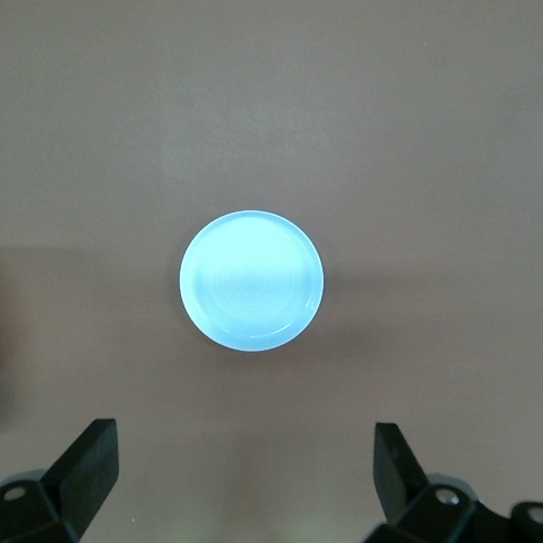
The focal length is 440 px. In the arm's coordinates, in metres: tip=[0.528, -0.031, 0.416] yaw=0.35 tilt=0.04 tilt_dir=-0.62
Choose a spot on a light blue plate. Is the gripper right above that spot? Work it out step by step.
Light blue plate: pixel (251, 272)
Going straight down, the gripper lands at: (260, 272)
Error right in the picture ≈ -0.012 m
Error up in the picture ≈ 0.000 m
Picture right, in the arm's axes = (cos(yaw), sin(yaw)) = (cos(0.35), sin(0.35)) = (0.939, 0.343)
Picture up, in the arm's axes = (-sin(yaw), cos(yaw)) = (-0.343, 0.939)
Move = error right · picture right + error up · picture up = -0.012 · (0.939, 0.343) + 0.000 · (-0.343, 0.939) = (-0.011, -0.004) m
Goal = tip + move = (0.528, -0.031) + (-0.011, -0.004) = (0.517, -0.035) m
Length of the move = √((-0.011)² + (-0.004)²) = 0.012 m
Lined up (within 0.02 m)? 0.012 < 0.02, so yes
